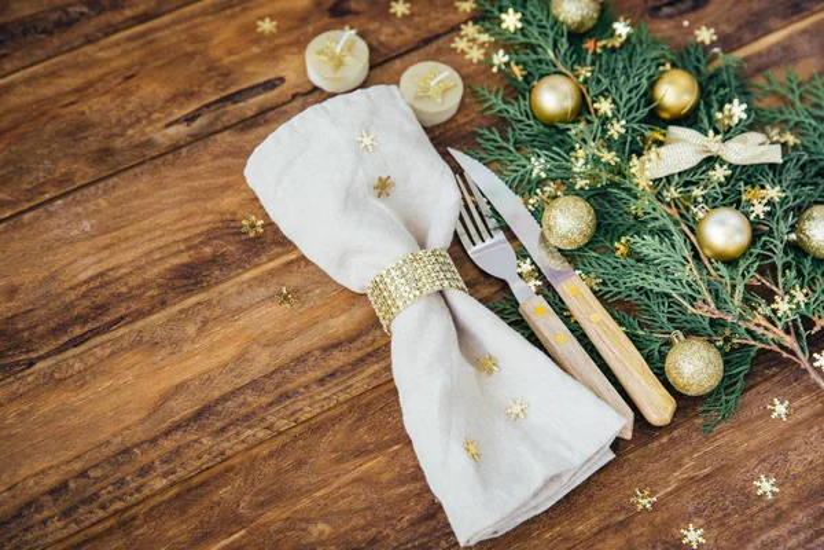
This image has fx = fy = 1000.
What's the span of the fork along its longest direction?
Roughly 7.4 inches at its longest.

Quick check: how far is the gold ribbon bow at (705, 147) from the knife at (576, 297)?
My estimate is 5.0 inches.

Actual length of the knife, please.
I'd guess 8.2 inches.

In the real world which is larger: the gold ribbon bow or the folded napkin at (447, 334)?
The folded napkin, at its longest.

To grasp the tealight candle at (431, 91), what opening width is needed?
It measures about 1.4 inches.

